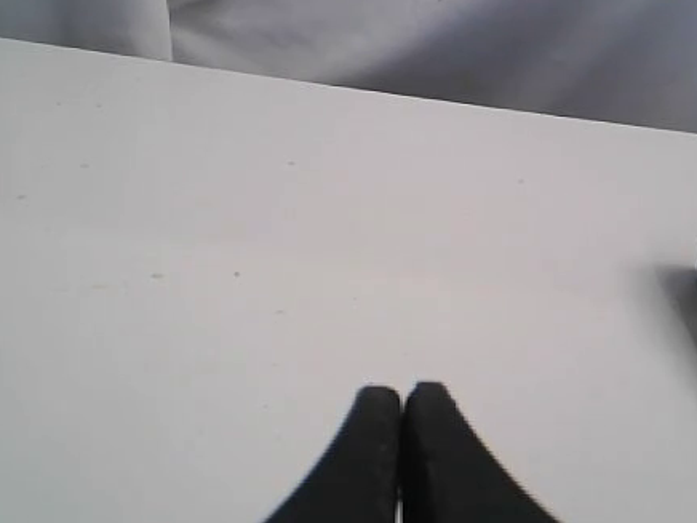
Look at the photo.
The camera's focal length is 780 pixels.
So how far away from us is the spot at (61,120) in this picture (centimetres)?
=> 57.1 cm
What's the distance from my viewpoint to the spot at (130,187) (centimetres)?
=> 50.3 cm
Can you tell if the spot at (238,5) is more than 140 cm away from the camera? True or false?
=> false
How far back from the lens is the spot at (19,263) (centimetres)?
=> 43.2 cm
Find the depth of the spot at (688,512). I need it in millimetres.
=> 327 mm
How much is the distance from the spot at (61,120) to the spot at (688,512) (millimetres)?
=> 469 mm
